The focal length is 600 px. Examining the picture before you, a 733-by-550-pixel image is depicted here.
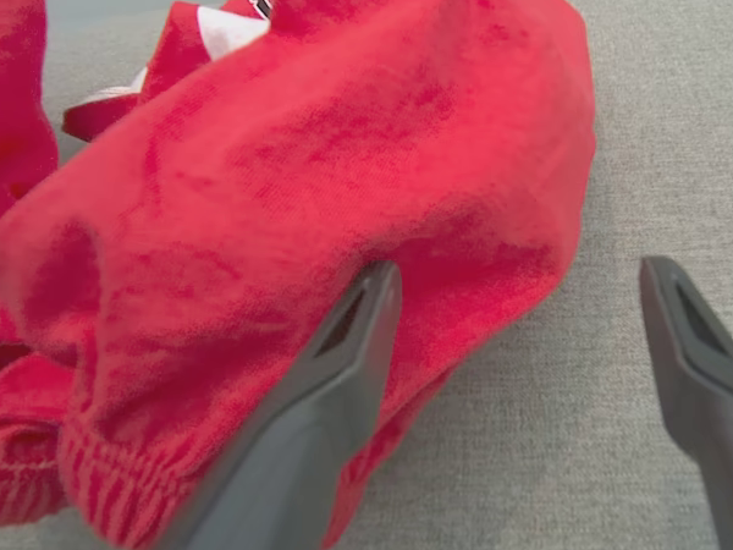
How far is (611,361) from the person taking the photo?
0.155 m

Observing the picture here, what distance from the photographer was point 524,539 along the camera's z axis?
0.447ft

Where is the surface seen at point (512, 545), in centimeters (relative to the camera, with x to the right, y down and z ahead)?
(3.3, 6.1, 13.7)

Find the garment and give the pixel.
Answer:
[303, 146]

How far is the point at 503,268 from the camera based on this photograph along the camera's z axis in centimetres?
12.2

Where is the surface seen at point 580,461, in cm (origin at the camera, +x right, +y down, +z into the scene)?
(5.1, 4.5, 14.2)

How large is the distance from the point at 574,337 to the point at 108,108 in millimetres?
185

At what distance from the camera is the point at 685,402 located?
0.076m

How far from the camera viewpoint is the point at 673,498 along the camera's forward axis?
0.431ft

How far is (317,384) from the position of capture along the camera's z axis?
83 mm

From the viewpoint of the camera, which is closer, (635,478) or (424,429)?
(635,478)

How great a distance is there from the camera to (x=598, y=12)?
0.290 metres

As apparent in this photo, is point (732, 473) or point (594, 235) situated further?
point (594, 235)

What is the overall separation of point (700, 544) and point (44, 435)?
138 mm

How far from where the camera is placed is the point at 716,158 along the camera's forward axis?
0.194 m

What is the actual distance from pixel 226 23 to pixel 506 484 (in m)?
0.167

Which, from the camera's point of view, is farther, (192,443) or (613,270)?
(613,270)

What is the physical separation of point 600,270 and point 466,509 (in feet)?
0.260
